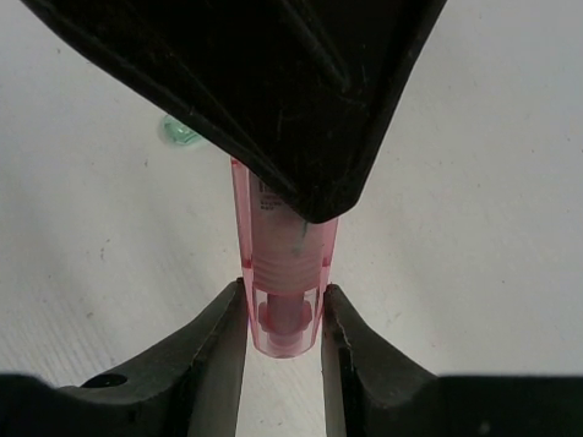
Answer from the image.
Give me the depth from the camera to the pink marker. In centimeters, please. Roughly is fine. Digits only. 13
